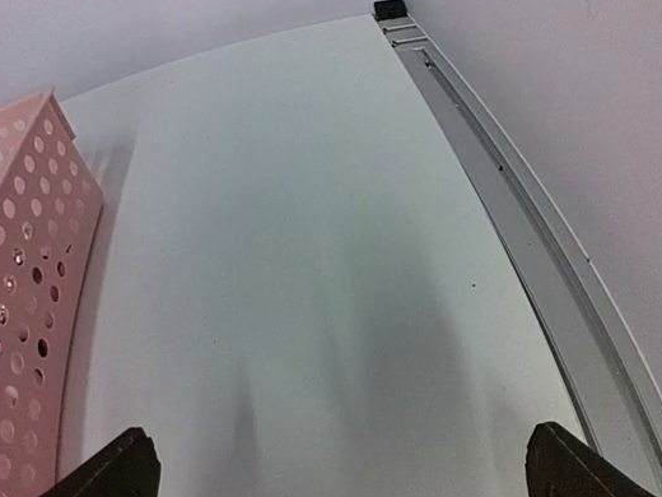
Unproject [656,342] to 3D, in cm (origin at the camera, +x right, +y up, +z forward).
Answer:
(14.1, -4.2, 15.2)

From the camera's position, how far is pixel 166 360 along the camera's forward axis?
184 millimetres

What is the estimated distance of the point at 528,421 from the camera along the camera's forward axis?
0.478ft

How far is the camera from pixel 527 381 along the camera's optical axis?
155 millimetres

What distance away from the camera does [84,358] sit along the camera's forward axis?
189 millimetres

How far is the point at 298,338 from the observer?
0.599ft

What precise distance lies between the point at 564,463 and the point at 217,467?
0.415 ft

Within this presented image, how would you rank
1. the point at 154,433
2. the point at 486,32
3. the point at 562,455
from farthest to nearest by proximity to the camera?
1. the point at 486,32
2. the point at 154,433
3. the point at 562,455

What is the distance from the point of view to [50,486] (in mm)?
143

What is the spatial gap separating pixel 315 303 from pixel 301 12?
1.050ft

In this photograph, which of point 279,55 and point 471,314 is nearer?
point 471,314

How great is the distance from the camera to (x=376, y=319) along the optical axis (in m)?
0.183

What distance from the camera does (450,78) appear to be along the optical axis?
0.996 feet

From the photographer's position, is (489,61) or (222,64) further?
(222,64)

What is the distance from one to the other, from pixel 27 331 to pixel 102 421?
5.1 centimetres

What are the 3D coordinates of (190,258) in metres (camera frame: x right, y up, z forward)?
(-0.072, -0.005, 0.218)

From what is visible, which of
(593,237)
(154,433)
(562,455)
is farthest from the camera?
(593,237)

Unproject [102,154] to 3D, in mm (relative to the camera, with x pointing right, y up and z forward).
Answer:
(-170, 68, 290)

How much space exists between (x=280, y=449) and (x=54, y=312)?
0.126 meters

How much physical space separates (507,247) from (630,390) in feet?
0.300

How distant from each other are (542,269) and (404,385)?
0.092 metres

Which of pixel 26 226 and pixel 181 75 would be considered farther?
pixel 181 75

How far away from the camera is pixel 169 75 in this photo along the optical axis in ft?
1.141
